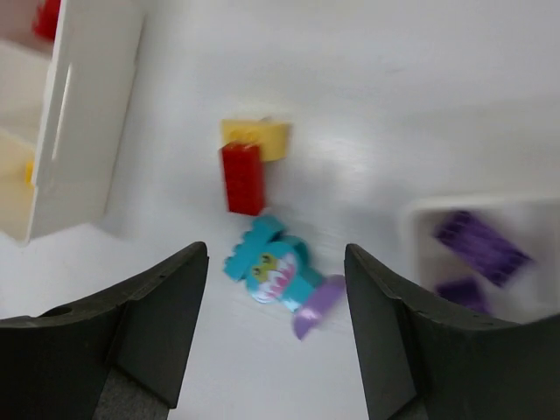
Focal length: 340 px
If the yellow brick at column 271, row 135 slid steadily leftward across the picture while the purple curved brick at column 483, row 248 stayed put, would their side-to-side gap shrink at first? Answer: No.
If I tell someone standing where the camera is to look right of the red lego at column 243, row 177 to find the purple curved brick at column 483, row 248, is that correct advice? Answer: Yes.
